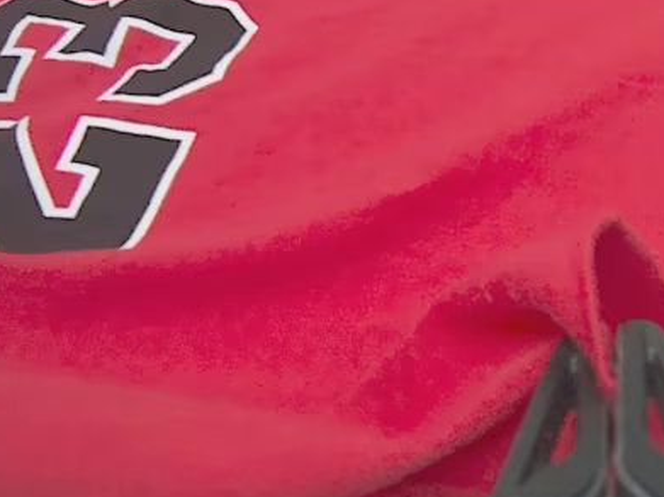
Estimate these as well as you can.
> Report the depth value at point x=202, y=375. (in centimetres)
Estimated at 17.6 cm.
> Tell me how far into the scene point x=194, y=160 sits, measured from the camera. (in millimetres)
Roughly 208 mm.
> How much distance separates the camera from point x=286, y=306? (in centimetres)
It's about 17.8 cm away.
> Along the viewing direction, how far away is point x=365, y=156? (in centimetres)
Its depth is about 19.3 cm.
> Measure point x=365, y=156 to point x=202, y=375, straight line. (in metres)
It comes to 0.057 m.
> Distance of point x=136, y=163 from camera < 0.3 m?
Yes
